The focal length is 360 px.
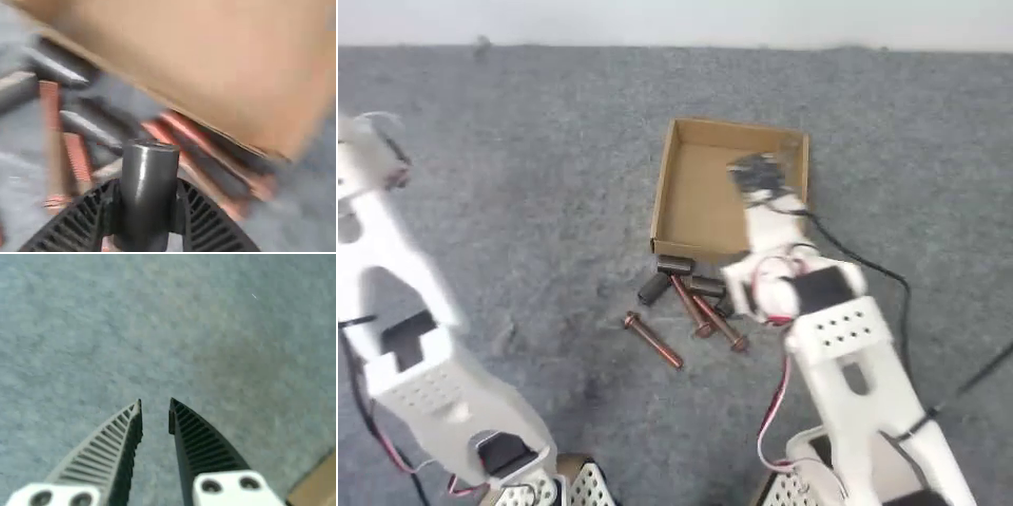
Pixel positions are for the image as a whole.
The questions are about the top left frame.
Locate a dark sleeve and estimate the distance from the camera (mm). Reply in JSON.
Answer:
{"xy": [147, 180], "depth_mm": 111}

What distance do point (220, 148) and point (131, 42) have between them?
81 millimetres

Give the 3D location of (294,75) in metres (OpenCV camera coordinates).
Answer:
(0.073, -0.030, 0.208)

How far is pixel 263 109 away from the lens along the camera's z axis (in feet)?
0.681

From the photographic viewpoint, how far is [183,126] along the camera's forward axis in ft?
0.650

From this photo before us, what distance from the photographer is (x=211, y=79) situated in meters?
0.210

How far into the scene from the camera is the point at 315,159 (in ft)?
0.675

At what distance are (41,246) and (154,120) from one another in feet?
0.386

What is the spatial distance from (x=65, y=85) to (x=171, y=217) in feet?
0.390

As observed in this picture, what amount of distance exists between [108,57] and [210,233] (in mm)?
140

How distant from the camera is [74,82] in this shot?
0.654 feet

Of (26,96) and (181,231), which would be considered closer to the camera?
(181,231)

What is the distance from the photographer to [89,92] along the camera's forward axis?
20.8 cm

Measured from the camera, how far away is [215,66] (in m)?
0.210

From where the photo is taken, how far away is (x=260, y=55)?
0.687ft

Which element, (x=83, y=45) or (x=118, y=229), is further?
(x=83, y=45)

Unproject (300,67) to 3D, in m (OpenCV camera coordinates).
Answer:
(0.077, -0.034, 0.209)
